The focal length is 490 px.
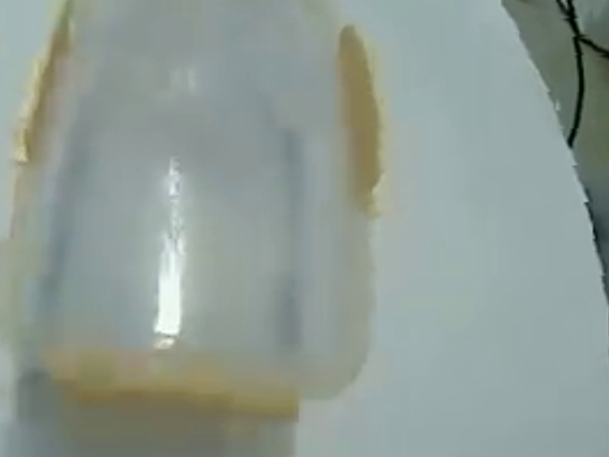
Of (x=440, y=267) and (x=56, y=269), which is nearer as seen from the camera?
(x=56, y=269)

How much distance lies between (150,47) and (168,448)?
20.7 centimetres

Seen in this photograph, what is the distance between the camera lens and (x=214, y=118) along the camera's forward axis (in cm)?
23.9

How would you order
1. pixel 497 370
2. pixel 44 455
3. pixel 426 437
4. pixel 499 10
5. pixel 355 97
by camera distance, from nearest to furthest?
pixel 44 455 → pixel 426 437 → pixel 497 370 → pixel 355 97 → pixel 499 10

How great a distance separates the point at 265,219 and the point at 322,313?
0.050 meters

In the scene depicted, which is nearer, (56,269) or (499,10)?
(56,269)

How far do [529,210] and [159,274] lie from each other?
22.5 cm

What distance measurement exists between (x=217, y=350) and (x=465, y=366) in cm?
12.5

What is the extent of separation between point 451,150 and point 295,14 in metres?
0.126

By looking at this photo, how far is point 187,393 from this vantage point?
183 millimetres

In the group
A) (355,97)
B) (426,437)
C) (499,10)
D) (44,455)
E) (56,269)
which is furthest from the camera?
(499,10)

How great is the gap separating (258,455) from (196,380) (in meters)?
0.041

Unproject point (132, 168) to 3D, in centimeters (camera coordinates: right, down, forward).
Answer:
(-7.9, -2.8, 21.5)

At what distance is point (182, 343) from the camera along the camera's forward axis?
0.190 m

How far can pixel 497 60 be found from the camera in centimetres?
33.8

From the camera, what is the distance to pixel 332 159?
24.9 centimetres

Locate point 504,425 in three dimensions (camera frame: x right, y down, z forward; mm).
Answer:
(111, 96, 224)

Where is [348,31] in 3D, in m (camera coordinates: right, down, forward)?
(0.035, -0.125, 0.297)

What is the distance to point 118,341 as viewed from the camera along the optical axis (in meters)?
0.182

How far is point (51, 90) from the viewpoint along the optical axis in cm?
22.0

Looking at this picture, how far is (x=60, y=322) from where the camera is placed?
0.177 meters

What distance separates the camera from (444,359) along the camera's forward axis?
226 mm
